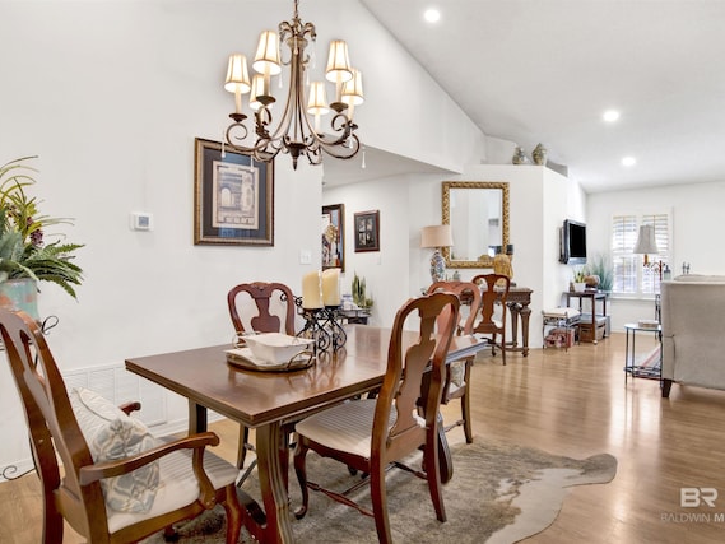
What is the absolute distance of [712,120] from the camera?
196 inches

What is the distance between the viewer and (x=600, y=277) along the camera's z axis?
748 cm

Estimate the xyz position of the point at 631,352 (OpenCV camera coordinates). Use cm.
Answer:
(340, 102, 553)

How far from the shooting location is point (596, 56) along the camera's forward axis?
4.22 metres

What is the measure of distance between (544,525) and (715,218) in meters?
7.16

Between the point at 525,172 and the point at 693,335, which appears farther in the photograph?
the point at 525,172

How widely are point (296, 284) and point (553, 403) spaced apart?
224 cm

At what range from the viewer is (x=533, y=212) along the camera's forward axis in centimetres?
567

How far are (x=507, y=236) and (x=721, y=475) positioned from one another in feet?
12.4

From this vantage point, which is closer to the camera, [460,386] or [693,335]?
[460,386]

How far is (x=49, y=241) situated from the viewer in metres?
2.34

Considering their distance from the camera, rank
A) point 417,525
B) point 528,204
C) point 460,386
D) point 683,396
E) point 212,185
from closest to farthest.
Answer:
1. point 417,525
2. point 460,386
3. point 212,185
4. point 683,396
5. point 528,204

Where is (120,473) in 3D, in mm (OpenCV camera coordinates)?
(-572, 475, 1018)

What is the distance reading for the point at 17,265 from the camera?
1600 mm

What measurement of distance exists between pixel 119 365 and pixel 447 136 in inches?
169

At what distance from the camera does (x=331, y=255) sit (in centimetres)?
636

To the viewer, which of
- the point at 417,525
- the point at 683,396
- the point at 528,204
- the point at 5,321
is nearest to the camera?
the point at 5,321

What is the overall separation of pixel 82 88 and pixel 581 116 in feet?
16.8

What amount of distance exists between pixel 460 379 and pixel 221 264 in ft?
5.92

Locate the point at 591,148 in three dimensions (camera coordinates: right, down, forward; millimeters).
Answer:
(3149, -1698, 5994)

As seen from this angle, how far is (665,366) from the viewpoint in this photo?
353 cm

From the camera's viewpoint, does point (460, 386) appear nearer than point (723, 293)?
Yes

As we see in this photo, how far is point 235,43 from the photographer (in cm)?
312
